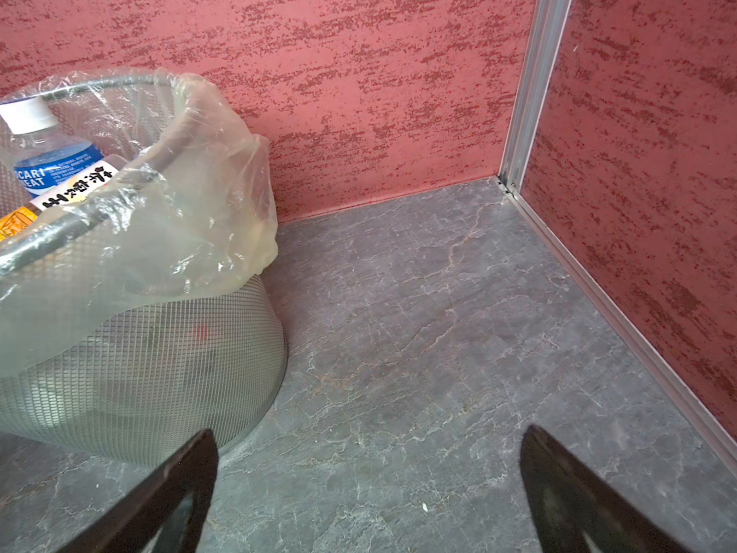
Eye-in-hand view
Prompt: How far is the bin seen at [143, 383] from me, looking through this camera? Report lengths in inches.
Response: 8.5 in or so.

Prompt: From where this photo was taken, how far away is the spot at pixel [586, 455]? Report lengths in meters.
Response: The camera is 0.303 m from the spot at pixel [586, 455].

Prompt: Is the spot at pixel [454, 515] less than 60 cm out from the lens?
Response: yes

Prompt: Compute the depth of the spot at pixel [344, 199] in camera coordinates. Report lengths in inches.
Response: 23.2 in from the camera.

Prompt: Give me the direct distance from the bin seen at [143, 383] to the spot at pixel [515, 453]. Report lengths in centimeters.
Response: The distance is about 32.9 cm.

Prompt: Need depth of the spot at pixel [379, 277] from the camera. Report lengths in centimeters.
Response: Depth: 46.5 cm.

